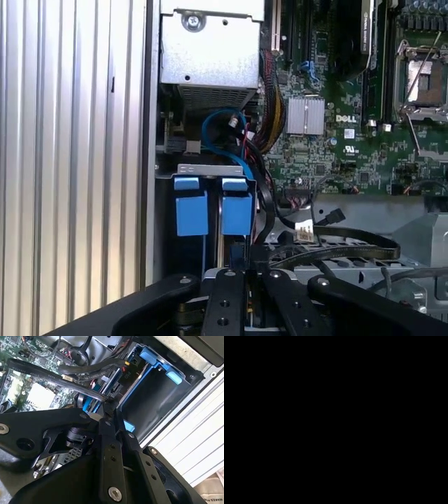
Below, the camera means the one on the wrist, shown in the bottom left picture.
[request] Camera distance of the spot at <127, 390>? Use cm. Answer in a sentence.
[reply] The z-distance from the camera to the spot at <127, 390> is 17.7 cm.
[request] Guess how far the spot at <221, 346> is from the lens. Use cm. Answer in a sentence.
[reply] The distance from the camera to the spot at <221, 346> is 13.6 cm.
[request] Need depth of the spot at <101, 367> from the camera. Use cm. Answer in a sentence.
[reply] Judging by eye, the spot at <101, 367> is 14.7 cm from the camera.
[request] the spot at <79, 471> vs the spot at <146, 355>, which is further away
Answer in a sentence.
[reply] Between the spot at <79, 471> and the spot at <146, 355>, the more distant from the lens is the spot at <146, 355>.
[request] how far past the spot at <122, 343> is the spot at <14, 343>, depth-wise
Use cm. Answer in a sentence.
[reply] Taking the spot at <122, 343> as the reference, the spot at <14, 343> is farther away by 7.4 cm.
